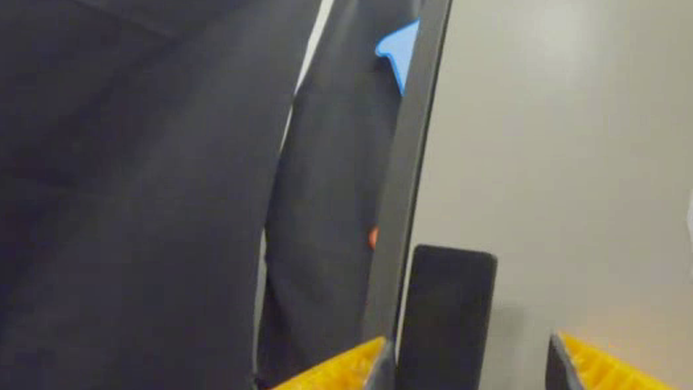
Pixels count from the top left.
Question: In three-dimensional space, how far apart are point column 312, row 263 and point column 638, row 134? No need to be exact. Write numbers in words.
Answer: Fifty-two centimetres

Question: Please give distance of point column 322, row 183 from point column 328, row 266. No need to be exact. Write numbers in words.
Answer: Fourteen centimetres

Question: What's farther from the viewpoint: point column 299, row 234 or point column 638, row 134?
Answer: Point column 299, row 234

